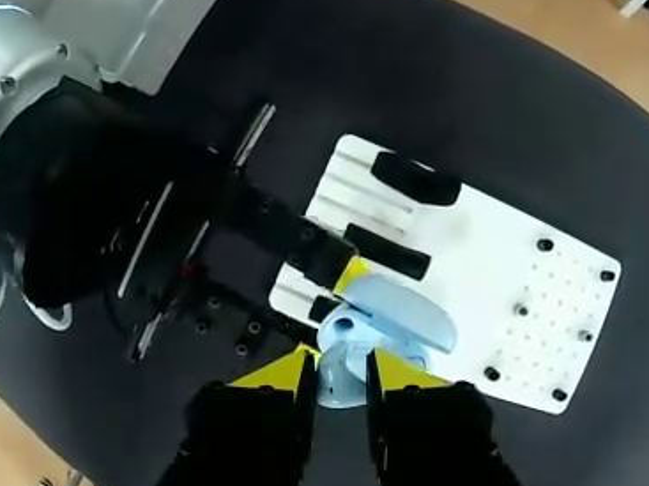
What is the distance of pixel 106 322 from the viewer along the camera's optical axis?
1.066 feet

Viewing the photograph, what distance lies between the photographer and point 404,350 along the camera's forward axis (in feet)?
0.47

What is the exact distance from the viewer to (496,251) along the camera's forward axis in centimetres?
28.9

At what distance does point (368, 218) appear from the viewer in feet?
0.98

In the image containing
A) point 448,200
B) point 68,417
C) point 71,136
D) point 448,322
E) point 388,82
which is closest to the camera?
point 71,136

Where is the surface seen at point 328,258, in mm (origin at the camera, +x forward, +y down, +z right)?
(149, 6, 1)

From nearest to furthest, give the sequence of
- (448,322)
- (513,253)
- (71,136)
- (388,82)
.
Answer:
(71,136) → (448,322) → (513,253) → (388,82)

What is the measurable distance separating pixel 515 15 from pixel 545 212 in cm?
118.1

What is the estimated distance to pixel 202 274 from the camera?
156 millimetres

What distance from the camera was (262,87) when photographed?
31.8 cm

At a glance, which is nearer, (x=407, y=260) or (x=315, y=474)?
(x=407, y=260)

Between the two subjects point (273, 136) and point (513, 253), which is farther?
point (273, 136)

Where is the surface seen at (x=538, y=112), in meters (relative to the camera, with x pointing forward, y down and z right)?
(0.296, -0.122, 0.201)

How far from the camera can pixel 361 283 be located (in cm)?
14.0

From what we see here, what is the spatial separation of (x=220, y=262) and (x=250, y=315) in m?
0.17

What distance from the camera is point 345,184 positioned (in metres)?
0.30

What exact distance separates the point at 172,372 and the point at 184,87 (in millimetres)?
270

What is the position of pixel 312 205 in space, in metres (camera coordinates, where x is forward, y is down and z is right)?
(0.302, -0.030, -0.010)

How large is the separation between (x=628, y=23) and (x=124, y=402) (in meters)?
1.94

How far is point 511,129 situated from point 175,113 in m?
0.32

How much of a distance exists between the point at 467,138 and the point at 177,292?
265 millimetres

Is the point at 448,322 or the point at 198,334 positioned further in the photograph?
the point at 198,334

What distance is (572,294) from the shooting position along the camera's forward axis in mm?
282
